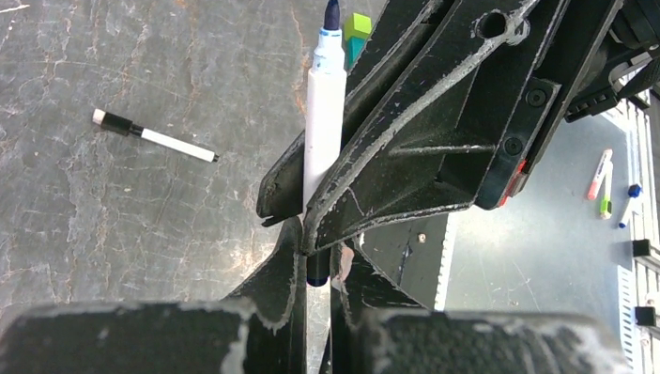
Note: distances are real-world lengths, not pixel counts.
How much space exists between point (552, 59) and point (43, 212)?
14.12 inches

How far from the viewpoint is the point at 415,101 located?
110 mm

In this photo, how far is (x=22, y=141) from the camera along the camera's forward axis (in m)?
0.32

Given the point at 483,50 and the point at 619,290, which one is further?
the point at 619,290

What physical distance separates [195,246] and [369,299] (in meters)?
0.32

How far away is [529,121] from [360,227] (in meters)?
0.07

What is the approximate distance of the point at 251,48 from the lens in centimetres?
44.2

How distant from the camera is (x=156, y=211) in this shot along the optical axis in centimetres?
35.7

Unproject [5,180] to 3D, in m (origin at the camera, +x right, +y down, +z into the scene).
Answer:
(-0.253, -0.005, 0.310)

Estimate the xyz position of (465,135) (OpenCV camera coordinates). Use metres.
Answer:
(0.047, -0.018, 0.142)

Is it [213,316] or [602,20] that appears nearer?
[213,316]

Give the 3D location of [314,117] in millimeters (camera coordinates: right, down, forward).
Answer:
(-4, -17, 101)

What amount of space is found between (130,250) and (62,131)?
0.12m

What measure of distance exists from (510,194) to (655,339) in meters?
0.71

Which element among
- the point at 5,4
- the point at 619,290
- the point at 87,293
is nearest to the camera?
the point at 87,293

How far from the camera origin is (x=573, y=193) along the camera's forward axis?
2.114 ft

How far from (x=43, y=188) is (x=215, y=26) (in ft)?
0.76

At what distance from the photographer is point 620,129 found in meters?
0.77

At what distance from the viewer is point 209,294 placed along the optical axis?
36.1cm

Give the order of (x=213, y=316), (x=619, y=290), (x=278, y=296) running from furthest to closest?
(x=619, y=290), (x=278, y=296), (x=213, y=316)

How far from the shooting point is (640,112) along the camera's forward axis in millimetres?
824

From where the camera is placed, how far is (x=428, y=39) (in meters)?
0.12

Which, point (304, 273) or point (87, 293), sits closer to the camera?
point (304, 273)
